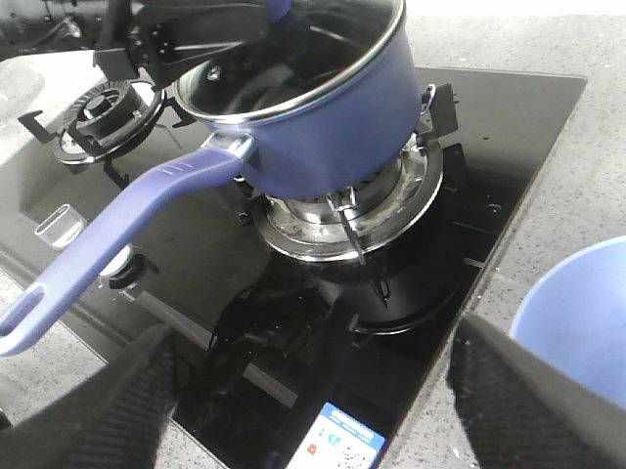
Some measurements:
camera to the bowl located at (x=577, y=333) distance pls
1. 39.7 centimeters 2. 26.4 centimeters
2
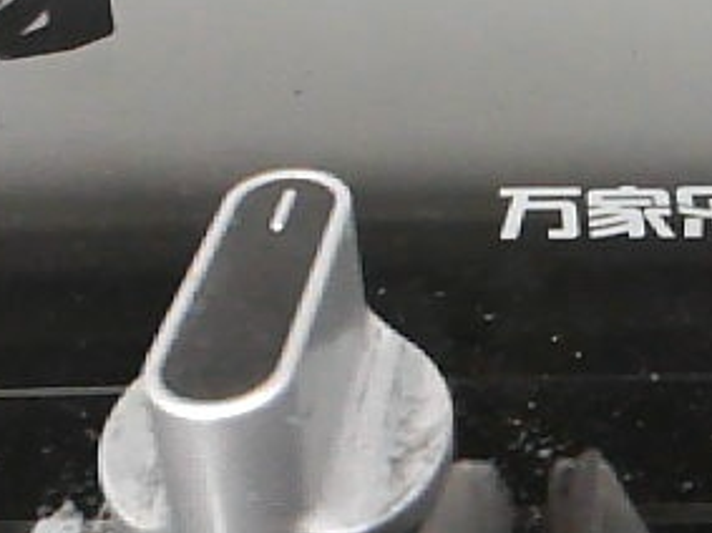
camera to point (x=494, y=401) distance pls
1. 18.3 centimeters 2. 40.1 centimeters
1
